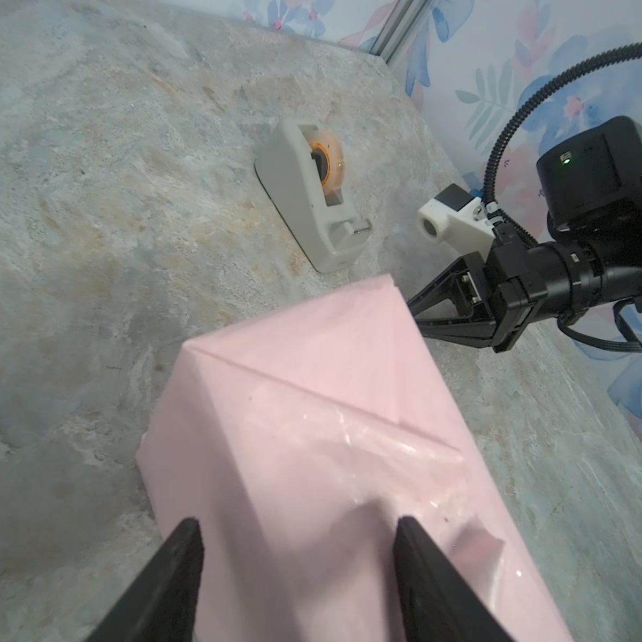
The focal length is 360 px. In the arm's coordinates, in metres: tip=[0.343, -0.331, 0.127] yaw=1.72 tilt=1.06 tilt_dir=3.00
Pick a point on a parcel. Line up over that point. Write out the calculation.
Parcel: pixel (325, 445)
Where the gripper would land: (302, 529)
Gap right in the picture ≈ -0.001 m
Gap up in the picture ≈ 0.018 m
Picture right, in the arm's axes = (cos(yaw), sin(yaw)) = (cos(1.72), sin(1.72)) = (-0.149, 0.989)
Picture up, in the arm's axes = (-sin(yaw), cos(yaw)) = (-0.989, -0.149)
Move = gap right * picture right + gap up * picture up = -0.001 * (-0.149, 0.989) + 0.018 * (-0.989, -0.149) = (-0.018, -0.004) m
Target = tip + move = (0.343, -0.331) + (-0.018, -0.004) = (0.325, -0.335) m
Length of the move = sqrt((-0.018)^2 + (-0.004)^2) = 0.018 m
Already lined up (within 0.02 m)? 0.018 < 0.02, so yes
